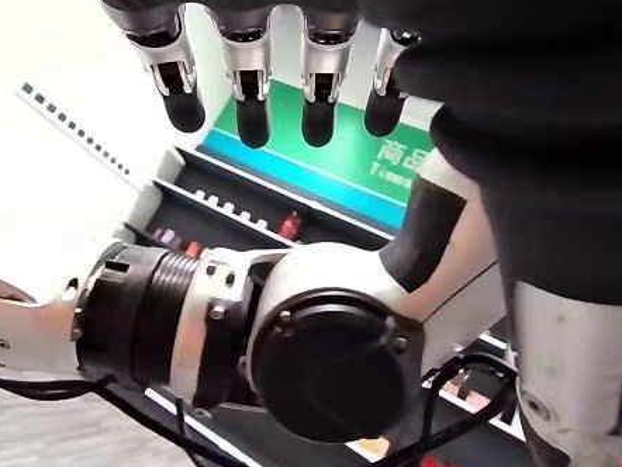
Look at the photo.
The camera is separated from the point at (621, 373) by 110 mm.
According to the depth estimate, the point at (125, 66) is 2370 mm from the camera.
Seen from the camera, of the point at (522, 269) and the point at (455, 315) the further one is the point at (455, 315).
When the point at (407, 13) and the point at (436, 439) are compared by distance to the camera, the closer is the point at (407, 13).
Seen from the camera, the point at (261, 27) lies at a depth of 151 mm.
